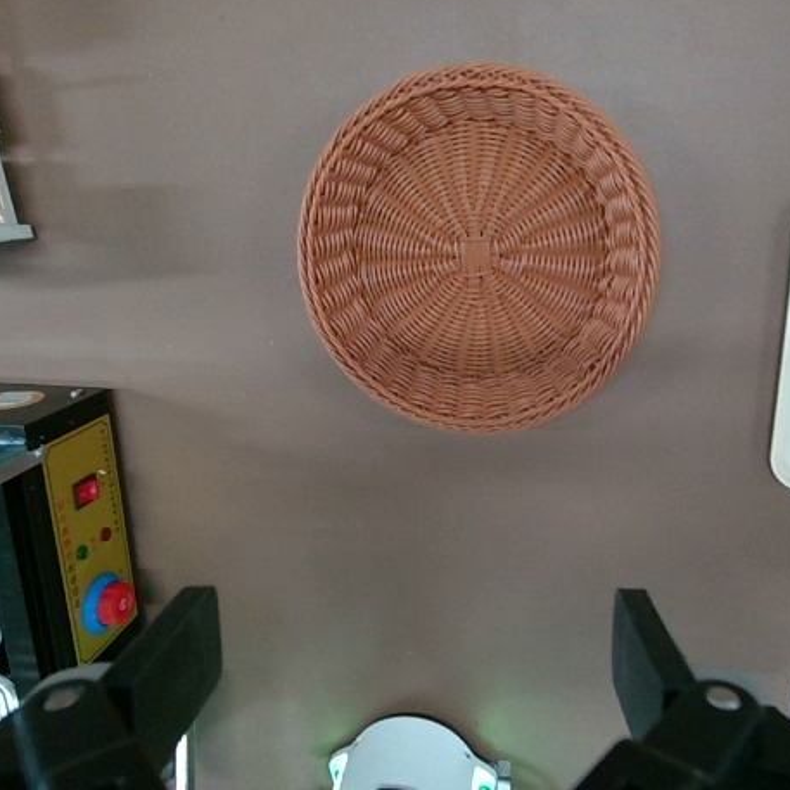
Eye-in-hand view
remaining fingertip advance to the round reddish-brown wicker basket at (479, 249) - 43 cm
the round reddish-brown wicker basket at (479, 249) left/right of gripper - Right
